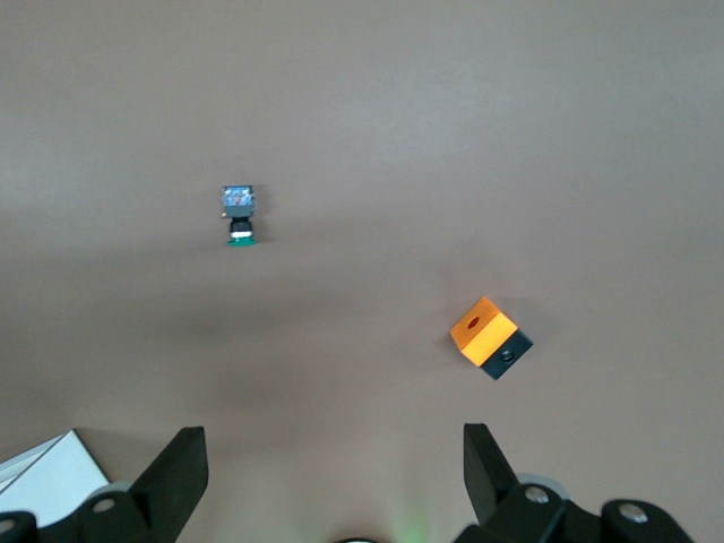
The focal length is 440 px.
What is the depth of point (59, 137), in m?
0.559
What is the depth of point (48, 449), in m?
0.610
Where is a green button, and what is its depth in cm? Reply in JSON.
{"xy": [239, 214], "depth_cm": 56.0}
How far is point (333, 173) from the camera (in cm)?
57.6
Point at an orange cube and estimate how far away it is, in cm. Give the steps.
Location: (489, 337)
Endpoints: (464, 314), (514, 364)
Span in pixels = sqrt((514 - 464)^2 + (364 - 314)^2) = 71 px
True span: about 9.4 cm
Distance = focal length * true span / span in pixels = 440 * 9.4 / 71 = 58.3 cm
